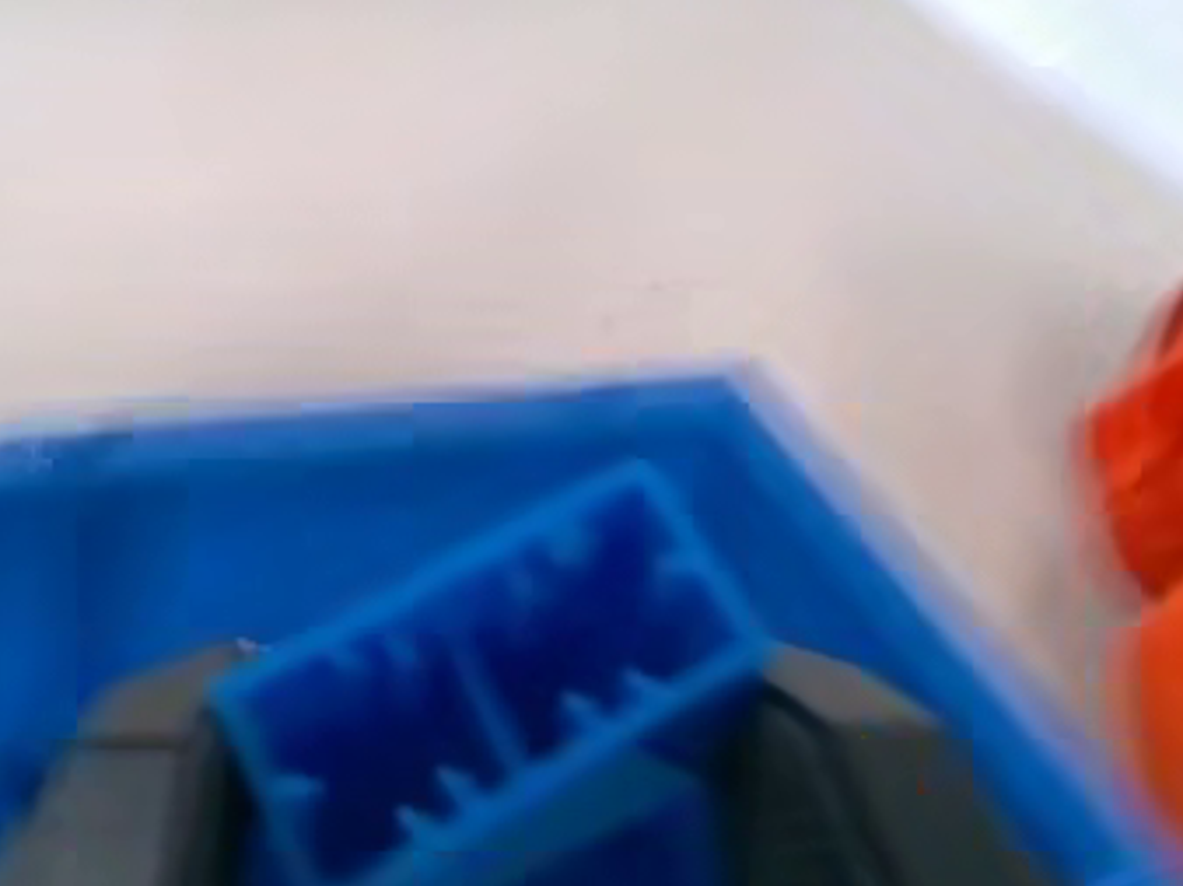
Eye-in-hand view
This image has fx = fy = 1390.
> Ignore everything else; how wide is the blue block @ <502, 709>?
2.1 centimetres.
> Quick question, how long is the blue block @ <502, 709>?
3.3 centimetres.
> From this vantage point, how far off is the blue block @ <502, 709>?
9.2 centimetres.
